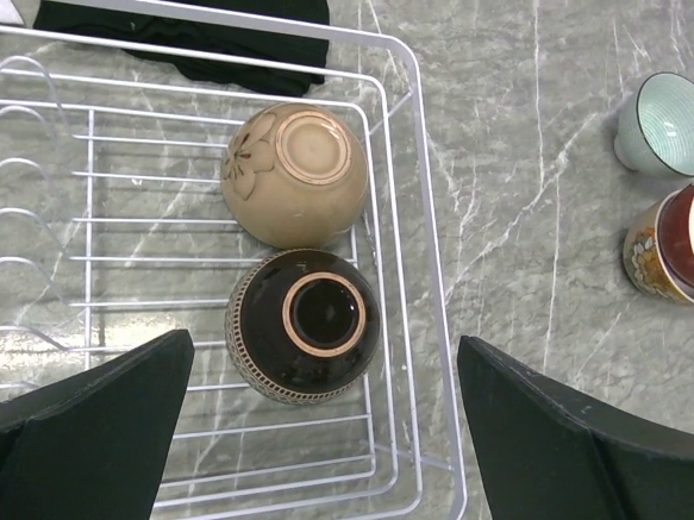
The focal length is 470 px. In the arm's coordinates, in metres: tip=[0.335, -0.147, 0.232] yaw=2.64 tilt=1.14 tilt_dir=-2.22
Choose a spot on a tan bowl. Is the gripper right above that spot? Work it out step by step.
Tan bowl: pixel (294, 165)
Going straight down, the gripper lands at: (258, 371)
Gap right in the image ~ 0.012 m
Gap up in the image ~ 0.131 m
Image right, in the arm's axes = (cos(yaw), sin(yaw)) = (cos(2.64), sin(2.64)) = (-0.877, 0.481)
Image up, in the arm's axes = (-sin(yaw), cos(yaw)) = (-0.481, -0.877)
Move = gap right * image right + gap up * image up = 0.012 * (-0.877, 0.481) + 0.131 * (-0.481, -0.877) = (-0.074, -0.109) m
New position = tip + move = (0.335, -0.147) + (-0.074, -0.109) = (0.261, -0.256) m
Length of the move = sqrt((-0.074)**2 + (-0.109)**2) = 0.132 m
Lined up (within 0.02 m)? 0.132 >= 0.02, so no
